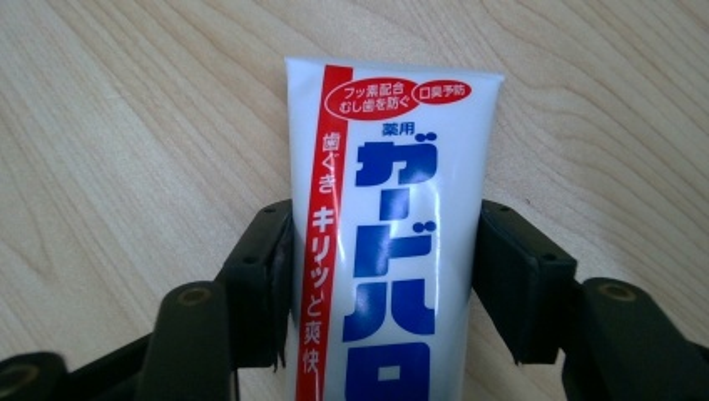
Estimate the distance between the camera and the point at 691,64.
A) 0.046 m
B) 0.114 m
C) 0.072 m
B
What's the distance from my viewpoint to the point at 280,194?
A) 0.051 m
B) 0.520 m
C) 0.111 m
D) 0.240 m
C
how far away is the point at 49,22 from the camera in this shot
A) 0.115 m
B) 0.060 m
A
